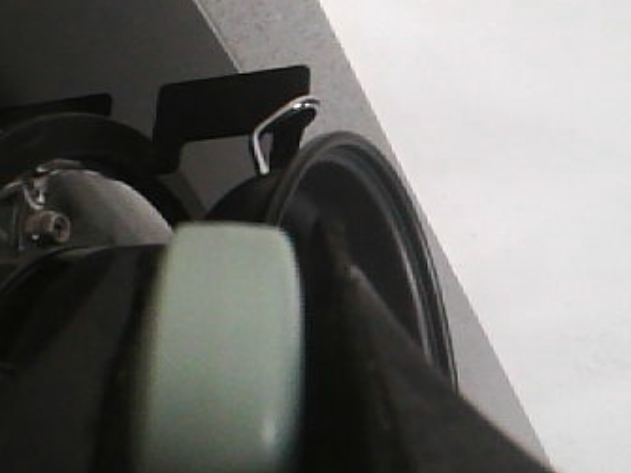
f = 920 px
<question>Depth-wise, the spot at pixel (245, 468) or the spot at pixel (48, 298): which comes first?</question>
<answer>spot at pixel (245, 468)</answer>
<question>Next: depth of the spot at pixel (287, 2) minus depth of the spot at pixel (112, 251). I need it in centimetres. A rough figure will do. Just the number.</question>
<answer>20</answer>
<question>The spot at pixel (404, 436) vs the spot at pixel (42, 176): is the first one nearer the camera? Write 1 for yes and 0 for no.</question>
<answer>1</answer>
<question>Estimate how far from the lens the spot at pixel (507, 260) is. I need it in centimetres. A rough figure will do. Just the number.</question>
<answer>67</answer>
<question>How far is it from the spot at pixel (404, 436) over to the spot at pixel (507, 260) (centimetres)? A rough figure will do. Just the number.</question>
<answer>60</answer>
